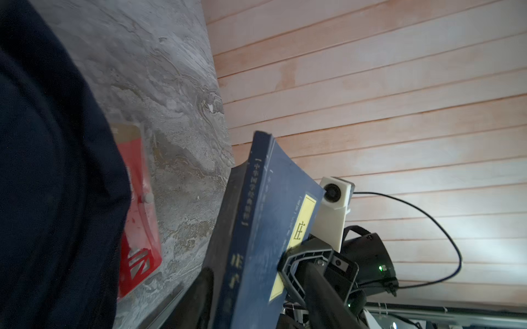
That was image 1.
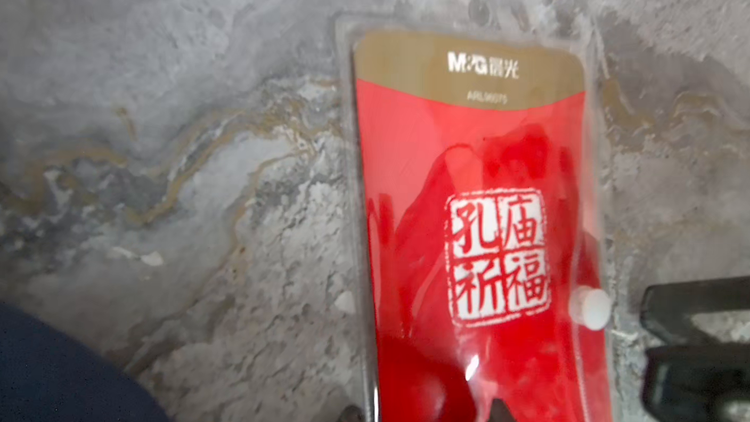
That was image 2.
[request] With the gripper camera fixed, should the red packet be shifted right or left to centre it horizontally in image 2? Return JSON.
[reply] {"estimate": "left"}
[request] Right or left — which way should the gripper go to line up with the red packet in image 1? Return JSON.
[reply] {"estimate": "left"}
